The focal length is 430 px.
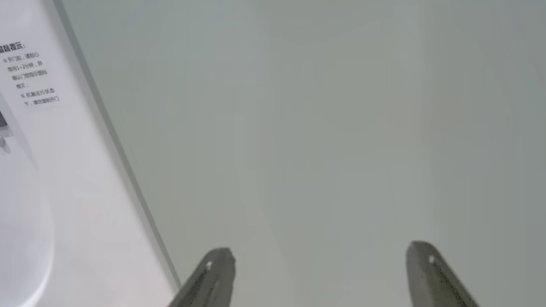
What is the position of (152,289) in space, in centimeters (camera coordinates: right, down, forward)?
(-12.4, 13.9, 42.4)

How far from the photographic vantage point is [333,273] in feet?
1.318

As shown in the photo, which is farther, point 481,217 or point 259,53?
point 481,217

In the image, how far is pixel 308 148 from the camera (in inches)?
13.54

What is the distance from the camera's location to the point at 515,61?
0.303 metres

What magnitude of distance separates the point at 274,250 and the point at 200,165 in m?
0.108

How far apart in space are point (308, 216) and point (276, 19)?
0.551 ft

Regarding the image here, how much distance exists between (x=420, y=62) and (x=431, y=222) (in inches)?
5.87

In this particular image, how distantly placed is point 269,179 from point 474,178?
0.178 m

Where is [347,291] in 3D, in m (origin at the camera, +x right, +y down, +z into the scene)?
(0.074, 0.142, 0.411)

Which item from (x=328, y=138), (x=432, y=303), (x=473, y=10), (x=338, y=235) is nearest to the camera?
(x=432, y=303)

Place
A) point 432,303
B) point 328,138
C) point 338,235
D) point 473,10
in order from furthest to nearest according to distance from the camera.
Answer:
point 338,235 → point 328,138 → point 473,10 → point 432,303

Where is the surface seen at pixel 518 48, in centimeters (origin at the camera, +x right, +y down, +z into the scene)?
(18.0, -7.9, 29.9)

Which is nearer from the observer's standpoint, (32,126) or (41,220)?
(32,126)

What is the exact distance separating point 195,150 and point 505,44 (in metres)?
0.252

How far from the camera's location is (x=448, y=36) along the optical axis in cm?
29.9

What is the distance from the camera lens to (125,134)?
1.146 feet

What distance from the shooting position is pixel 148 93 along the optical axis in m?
0.332

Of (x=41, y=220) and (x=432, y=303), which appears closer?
(x=432, y=303)

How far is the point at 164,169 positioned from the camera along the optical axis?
36.1cm

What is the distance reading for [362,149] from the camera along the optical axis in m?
0.341

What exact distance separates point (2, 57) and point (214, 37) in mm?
156

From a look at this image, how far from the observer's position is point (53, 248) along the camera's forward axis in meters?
0.408
